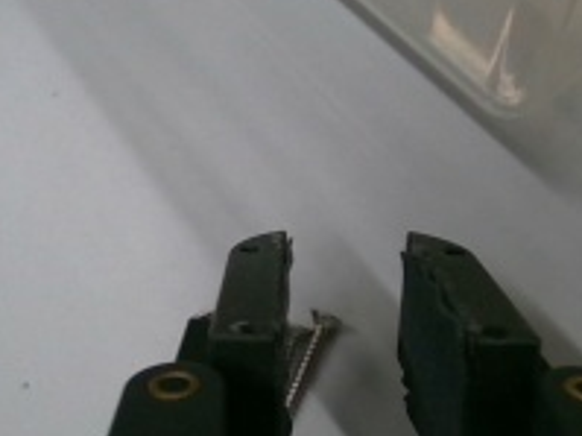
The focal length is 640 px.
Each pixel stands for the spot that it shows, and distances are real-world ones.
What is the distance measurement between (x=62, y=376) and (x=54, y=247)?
0.099 ft

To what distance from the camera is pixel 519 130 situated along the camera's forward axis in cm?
14.1

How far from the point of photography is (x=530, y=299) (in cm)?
12.5

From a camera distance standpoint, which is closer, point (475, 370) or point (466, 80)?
point (475, 370)

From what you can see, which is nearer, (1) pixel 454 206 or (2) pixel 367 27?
(1) pixel 454 206

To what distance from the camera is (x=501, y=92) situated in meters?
0.145

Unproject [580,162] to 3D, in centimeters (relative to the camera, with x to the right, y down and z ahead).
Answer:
(6.1, -1.2, 13.6)

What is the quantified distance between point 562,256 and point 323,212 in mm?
50

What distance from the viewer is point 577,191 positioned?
0.133 meters

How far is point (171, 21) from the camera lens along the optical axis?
16.7cm

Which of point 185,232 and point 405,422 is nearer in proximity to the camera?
point 405,422

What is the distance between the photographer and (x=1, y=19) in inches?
6.93

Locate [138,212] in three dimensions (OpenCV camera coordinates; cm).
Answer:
(-3.5, -0.1, 14.5)

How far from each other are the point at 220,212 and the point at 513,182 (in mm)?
64

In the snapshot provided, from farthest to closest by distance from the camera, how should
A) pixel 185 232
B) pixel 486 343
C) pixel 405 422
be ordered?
pixel 185 232, pixel 405 422, pixel 486 343

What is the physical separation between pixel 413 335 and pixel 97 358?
7.3cm

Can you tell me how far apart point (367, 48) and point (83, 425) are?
4.19 inches

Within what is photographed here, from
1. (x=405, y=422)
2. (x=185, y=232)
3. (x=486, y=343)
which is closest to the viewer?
(x=486, y=343)

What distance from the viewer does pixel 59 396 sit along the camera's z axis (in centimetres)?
13.0

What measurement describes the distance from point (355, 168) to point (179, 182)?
0.132 feet

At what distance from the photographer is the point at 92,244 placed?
0.470 ft

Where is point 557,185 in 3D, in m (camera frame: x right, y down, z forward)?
(0.056, -0.007, 0.134)

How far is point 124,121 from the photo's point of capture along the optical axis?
0.512 ft
